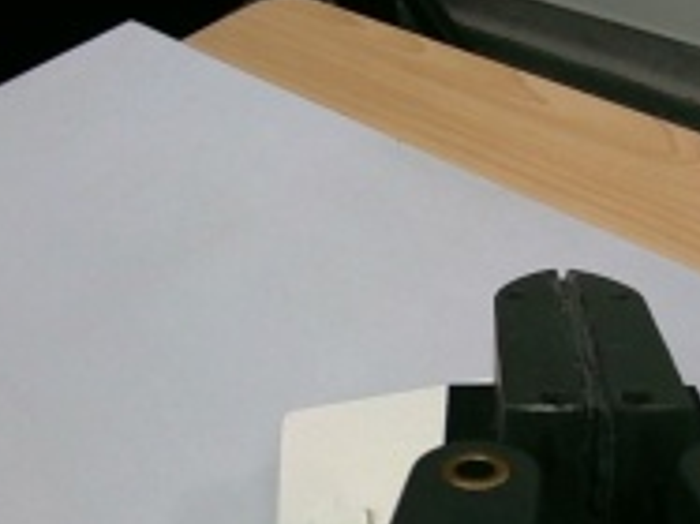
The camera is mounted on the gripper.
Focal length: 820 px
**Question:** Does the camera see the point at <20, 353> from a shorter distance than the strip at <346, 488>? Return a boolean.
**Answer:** false

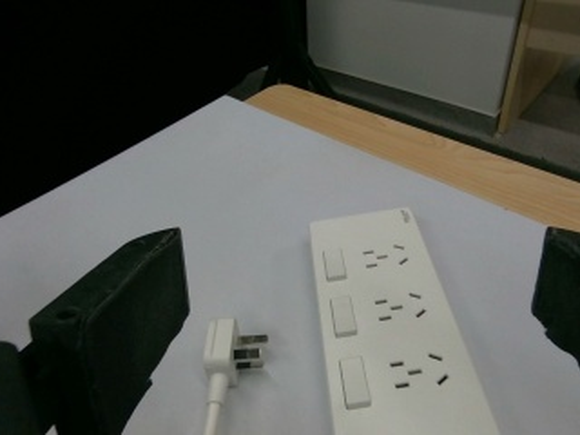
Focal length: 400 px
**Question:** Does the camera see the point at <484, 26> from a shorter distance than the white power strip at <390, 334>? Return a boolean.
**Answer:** false

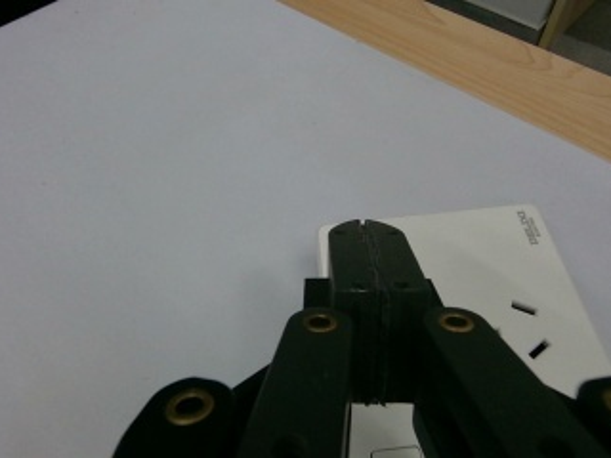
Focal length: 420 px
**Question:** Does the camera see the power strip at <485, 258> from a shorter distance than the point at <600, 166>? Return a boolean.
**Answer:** true

